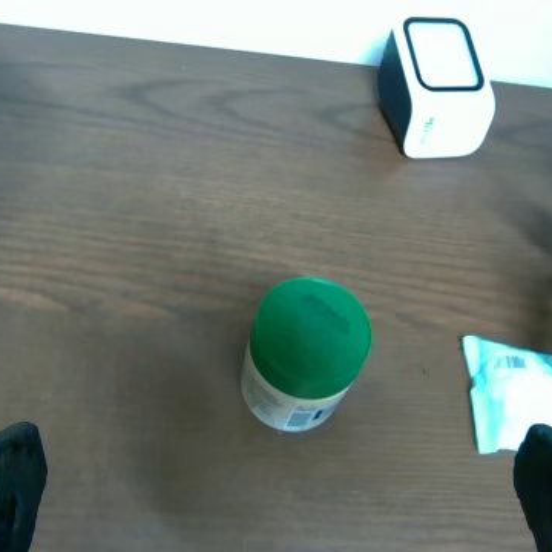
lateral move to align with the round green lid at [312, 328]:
right: 1.9 cm
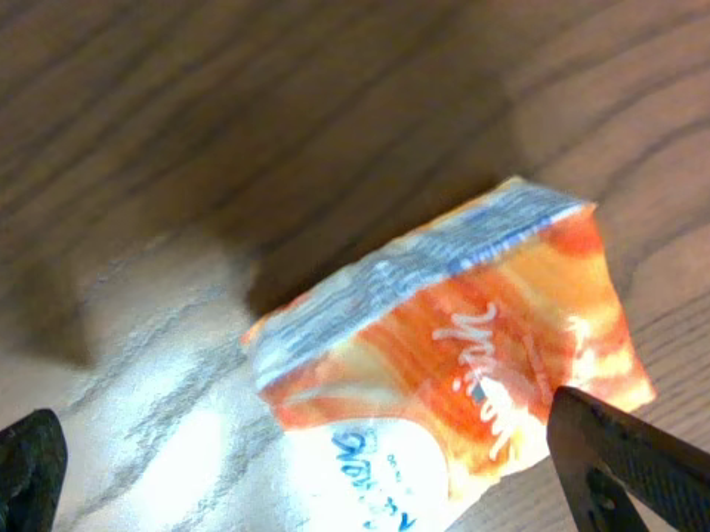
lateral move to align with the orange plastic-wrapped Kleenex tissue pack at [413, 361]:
right: 2.2 cm
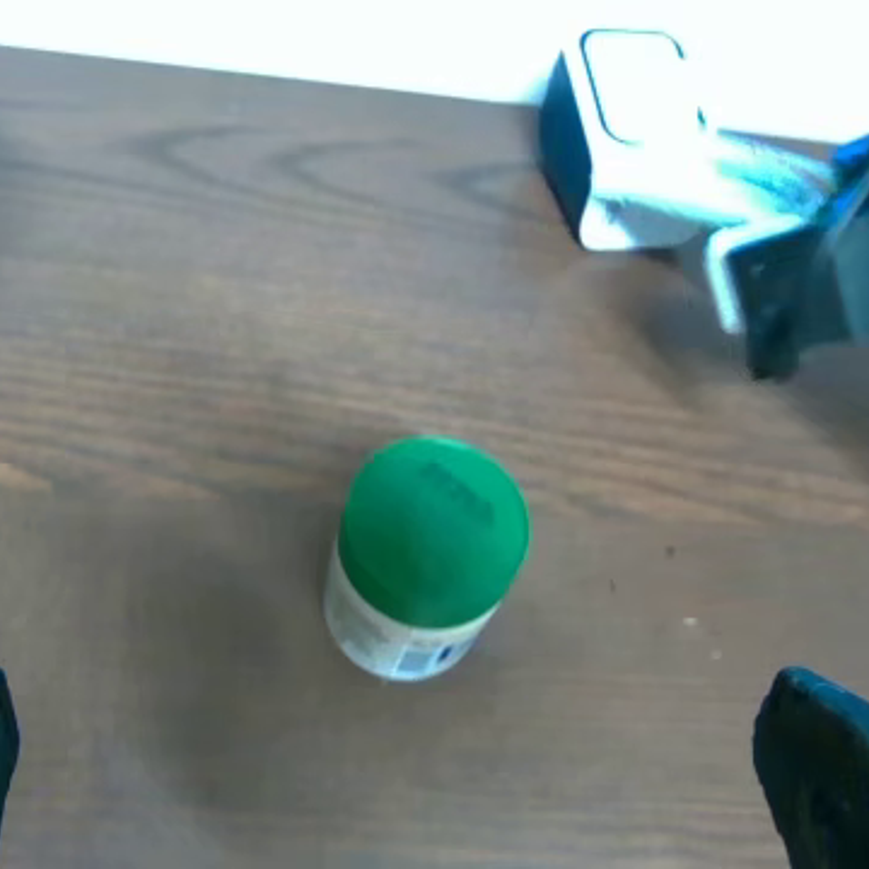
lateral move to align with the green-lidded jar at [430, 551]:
right: 1.7 cm
